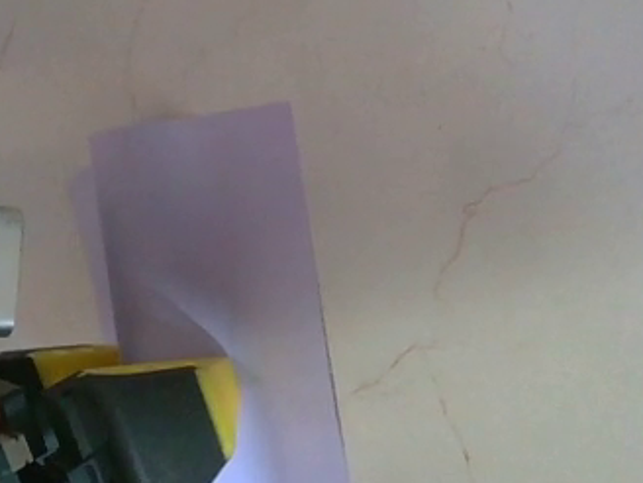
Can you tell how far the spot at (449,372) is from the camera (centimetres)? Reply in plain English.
Measured from the camera, the spot at (449,372) is 23.3 cm away.
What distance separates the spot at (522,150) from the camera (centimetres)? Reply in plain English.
The spot at (522,150) lies at roughly 19.9 cm from the camera.
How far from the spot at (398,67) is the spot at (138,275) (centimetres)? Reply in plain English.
The straight-line distance between the spot at (138,275) and the spot at (398,67) is 17.5 cm.
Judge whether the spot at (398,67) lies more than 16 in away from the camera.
no
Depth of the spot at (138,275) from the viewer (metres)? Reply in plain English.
From where the picture was taken, the spot at (138,275) is about 0.345 m away.
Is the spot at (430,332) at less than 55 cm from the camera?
yes
